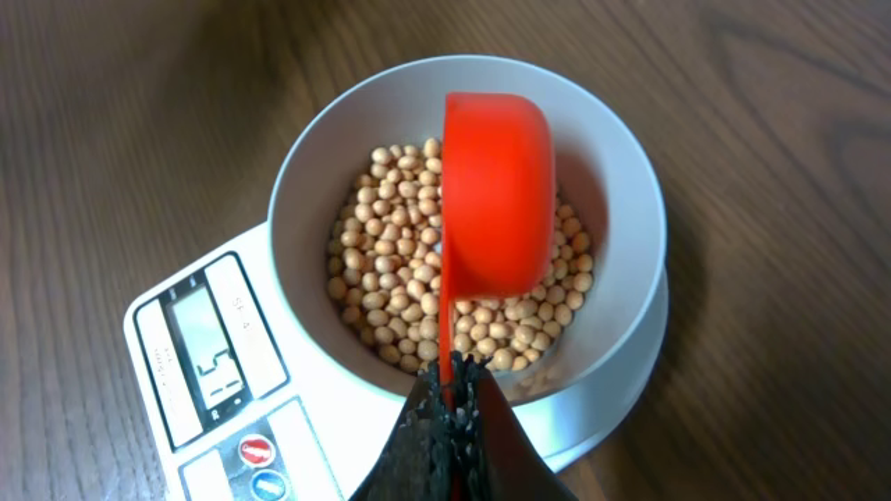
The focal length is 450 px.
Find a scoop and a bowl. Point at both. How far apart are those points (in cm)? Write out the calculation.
Scoop: at (499, 183), depth ≈ 11.6 cm
Bowl: at (387, 112), depth ≈ 16.7 cm
Offset across the image ≈ 4.8 cm
Depth offset = 16.7 − 11.6 = 5.1 cm
Distance = √(offset across the image² + depth offset²) = √(4.8² + 5.1²) = 7.0 cm
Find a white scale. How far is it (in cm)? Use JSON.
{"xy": [270, 423], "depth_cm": 17.7}
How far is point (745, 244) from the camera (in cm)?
21.8
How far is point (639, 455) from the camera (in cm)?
18.4
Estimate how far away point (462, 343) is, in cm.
15.5
